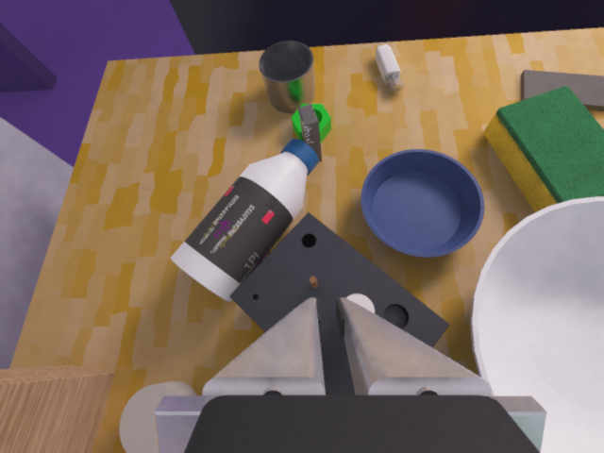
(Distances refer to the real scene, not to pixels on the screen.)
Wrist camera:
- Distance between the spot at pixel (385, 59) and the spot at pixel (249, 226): 0.22 meters
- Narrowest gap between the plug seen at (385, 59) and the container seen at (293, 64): 0.07 meters
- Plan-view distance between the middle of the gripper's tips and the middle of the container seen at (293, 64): 0.23 meters
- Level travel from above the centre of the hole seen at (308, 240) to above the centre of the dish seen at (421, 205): 0.09 meters
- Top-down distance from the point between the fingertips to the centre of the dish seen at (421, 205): 0.12 meters
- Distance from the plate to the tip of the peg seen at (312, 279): 0.02 meters
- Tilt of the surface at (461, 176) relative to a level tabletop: 68°
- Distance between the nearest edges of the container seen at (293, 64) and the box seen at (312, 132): 0.04 meters
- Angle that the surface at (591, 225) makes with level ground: 59°
